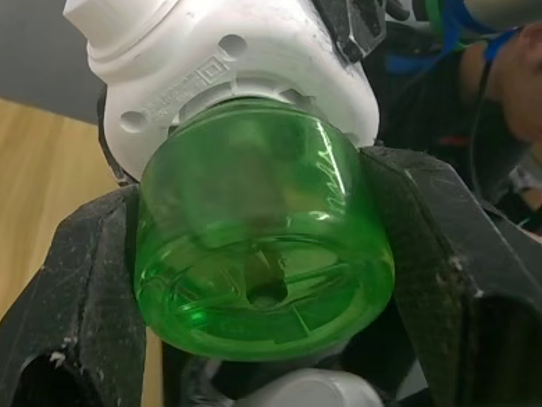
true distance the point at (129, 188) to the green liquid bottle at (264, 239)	1.3 in.
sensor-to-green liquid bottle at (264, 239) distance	3.2 in.
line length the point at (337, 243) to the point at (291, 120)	0.9 in.
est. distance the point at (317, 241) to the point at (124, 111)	1.9 in.
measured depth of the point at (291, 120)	3.7 in.
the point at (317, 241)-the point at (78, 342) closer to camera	The point at (78, 342).
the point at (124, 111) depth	4.2 in.
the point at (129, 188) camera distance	4.0 in.
